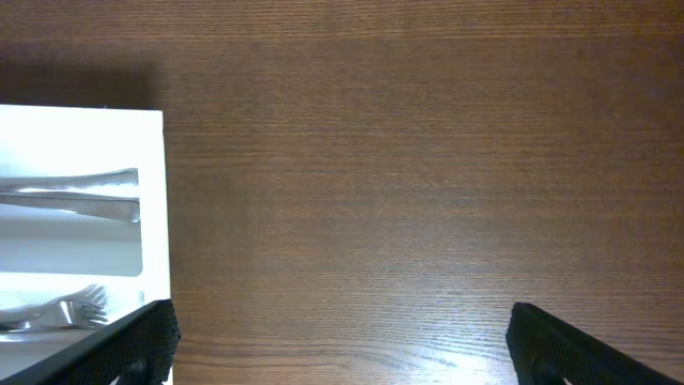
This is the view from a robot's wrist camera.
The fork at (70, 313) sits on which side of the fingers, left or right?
left
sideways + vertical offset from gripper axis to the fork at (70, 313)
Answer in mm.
227 mm left, 142 mm down
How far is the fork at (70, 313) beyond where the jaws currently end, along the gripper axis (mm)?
146 mm
